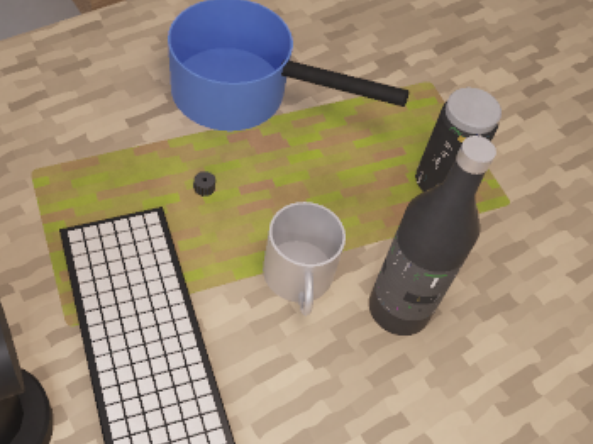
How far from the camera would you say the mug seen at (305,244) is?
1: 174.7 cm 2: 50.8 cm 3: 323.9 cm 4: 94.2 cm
4

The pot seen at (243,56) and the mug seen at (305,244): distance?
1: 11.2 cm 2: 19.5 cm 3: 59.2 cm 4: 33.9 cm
4

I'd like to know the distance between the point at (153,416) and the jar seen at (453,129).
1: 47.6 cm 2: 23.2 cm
1

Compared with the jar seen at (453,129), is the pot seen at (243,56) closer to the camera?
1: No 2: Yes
1

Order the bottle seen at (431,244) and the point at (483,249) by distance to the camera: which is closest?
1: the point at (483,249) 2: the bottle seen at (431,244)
2

